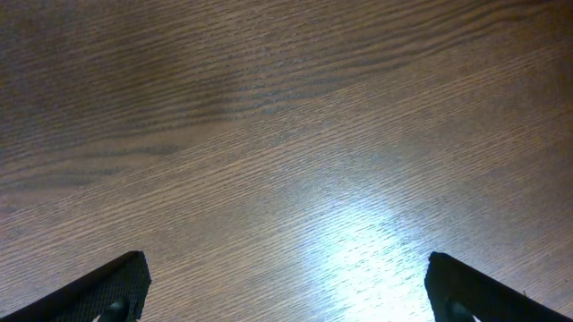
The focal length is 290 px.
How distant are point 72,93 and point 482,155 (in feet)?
0.925

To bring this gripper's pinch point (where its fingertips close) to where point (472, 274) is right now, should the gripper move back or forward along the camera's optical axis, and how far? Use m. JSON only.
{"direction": "back", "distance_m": 0.021}

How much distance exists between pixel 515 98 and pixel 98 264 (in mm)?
316

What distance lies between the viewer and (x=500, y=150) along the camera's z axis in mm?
224

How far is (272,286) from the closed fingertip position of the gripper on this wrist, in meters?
0.116

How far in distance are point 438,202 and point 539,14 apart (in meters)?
0.164

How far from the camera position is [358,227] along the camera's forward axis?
207 mm

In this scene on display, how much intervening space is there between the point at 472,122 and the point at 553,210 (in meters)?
0.111

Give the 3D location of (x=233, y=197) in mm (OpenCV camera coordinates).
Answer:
(-33, 24, 188)

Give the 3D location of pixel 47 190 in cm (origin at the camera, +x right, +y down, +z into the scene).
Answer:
(-13.7, 1.8, 16.7)

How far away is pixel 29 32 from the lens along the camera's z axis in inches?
6.25

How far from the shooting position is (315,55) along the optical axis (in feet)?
0.624

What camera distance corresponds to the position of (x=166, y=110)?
17.6 centimetres

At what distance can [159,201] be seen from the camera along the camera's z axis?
0.590 feet

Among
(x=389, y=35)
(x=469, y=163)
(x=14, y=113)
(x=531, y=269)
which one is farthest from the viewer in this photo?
(x=531, y=269)

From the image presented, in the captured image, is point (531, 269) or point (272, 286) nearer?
point (272, 286)

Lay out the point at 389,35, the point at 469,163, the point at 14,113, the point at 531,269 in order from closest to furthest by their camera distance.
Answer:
the point at 14,113
the point at 389,35
the point at 469,163
the point at 531,269

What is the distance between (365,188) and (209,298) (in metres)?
0.130

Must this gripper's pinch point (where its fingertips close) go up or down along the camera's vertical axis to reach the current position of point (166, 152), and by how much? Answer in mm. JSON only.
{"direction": "up", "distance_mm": 39}

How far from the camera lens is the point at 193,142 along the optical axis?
0.180 metres

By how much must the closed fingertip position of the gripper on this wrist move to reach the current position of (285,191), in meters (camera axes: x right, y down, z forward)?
(0.001, -0.014, 0.100)

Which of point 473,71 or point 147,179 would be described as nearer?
point 147,179

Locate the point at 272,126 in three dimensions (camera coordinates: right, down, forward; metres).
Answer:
(-0.007, -0.022, 0.189)

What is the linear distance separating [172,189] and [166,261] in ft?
0.154

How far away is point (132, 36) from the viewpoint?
0.553 ft

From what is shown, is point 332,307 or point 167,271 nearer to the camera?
point 167,271

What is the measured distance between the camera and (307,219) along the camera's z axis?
0.199 meters
